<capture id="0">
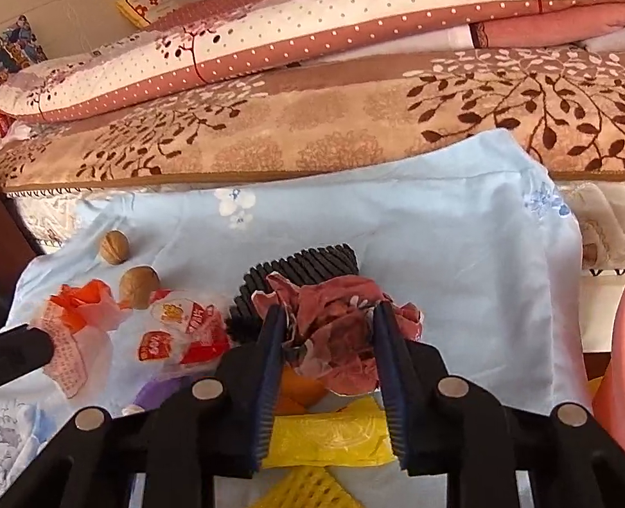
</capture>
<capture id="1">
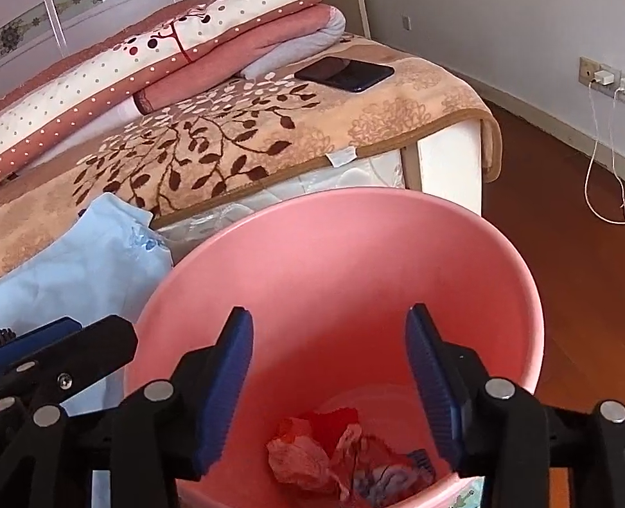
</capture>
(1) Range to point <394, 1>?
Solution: approximately 192.2 cm
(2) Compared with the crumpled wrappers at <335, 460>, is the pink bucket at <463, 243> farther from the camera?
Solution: nope
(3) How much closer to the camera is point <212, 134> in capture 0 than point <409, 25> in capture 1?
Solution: 135.9 cm
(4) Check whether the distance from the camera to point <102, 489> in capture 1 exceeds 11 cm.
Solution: yep
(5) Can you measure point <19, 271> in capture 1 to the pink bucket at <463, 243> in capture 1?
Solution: approximately 43.5 cm
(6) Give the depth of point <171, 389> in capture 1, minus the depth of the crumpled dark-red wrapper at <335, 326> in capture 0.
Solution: -4.7 cm
